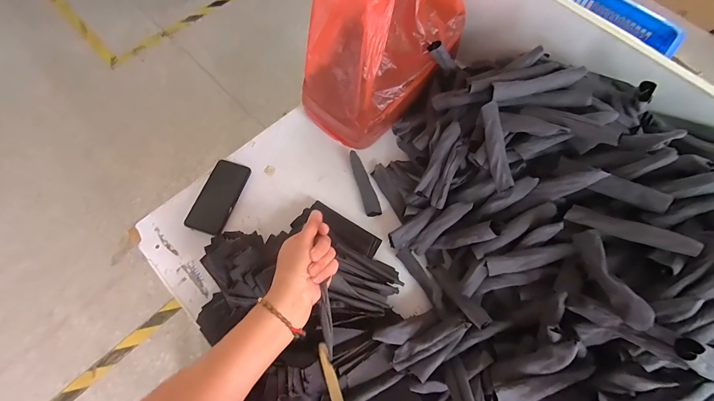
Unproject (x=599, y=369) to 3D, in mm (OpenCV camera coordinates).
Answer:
(345, 241, 461)

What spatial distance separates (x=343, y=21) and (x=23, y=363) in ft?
5.763

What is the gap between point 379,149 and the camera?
749mm

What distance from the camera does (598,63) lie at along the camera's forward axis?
2.029 feet

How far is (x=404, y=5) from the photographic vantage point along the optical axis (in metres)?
0.619

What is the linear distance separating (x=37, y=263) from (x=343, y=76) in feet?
5.641

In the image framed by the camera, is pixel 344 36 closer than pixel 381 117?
Yes

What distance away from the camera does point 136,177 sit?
5.466 feet

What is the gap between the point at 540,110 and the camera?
1.860ft

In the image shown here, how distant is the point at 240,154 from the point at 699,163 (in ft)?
2.693

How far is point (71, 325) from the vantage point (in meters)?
1.339

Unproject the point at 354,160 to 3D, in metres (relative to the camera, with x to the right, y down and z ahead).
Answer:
(-0.005, -0.090, 0.733)

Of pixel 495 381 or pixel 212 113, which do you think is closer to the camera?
pixel 495 381

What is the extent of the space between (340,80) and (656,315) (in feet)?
1.992

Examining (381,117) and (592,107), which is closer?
(592,107)

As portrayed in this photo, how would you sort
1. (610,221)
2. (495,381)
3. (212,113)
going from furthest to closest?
(212,113) → (495,381) → (610,221)

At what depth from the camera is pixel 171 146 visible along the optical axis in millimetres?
1729

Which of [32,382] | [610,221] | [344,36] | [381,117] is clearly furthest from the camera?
[32,382]

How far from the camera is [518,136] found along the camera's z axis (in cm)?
57.4

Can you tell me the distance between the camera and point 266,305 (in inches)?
14.67

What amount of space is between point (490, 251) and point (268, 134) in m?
0.547

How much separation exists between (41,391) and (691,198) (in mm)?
1978

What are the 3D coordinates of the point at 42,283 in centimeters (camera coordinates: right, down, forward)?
(-141.0, 37.4, 145.2)
